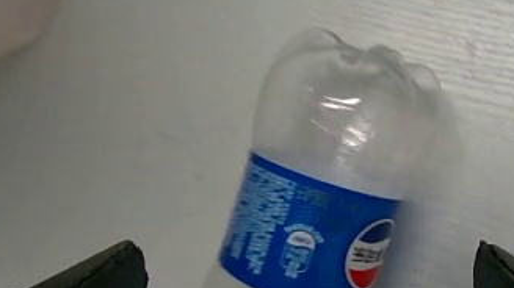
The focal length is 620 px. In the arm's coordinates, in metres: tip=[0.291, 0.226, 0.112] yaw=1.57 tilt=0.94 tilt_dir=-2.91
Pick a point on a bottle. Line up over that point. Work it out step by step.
Bottle: at (345, 111)
Where the gripper would land: (366, 245)
Error right in the image ≈ -0.006 m
Error up in the image ≈ 0.044 m
Image right, in the arm's axes = (cos(yaw), sin(yaw)) = (cos(1.57), sin(1.57)) = (0.001, 1.000)
Image up, in the arm's axes = (-sin(yaw), cos(yaw)) = (-1.000, 0.001)
Move = error right · image right + error up · image up = -0.006 · (0.001, 1.000) + 0.044 · (-1.000, 0.001) = (-0.044, -0.006) m
Target = tip + move = (0.291, 0.226) + (-0.044, -0.006) = (0.247, 0.220) m
Distance to move = √((-0.044)² + (-0.006)²) = 0.044 m
Lined up to begin with (within 0.02 m)? 0.044 ≥ 0.02, so no
